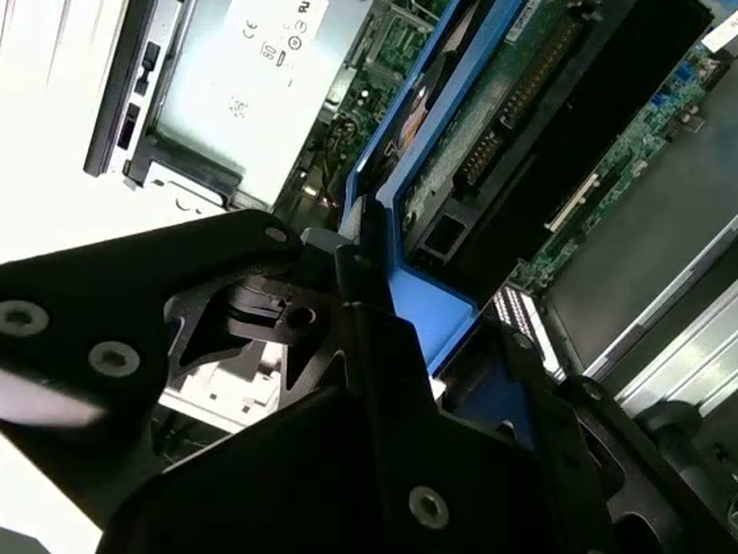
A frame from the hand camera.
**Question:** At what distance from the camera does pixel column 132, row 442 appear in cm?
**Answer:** ~6.9 centimeters

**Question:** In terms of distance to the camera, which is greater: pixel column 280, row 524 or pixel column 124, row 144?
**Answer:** Pixel column 124, row 144

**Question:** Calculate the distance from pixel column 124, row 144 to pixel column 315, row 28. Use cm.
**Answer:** ~12.1 centimeters

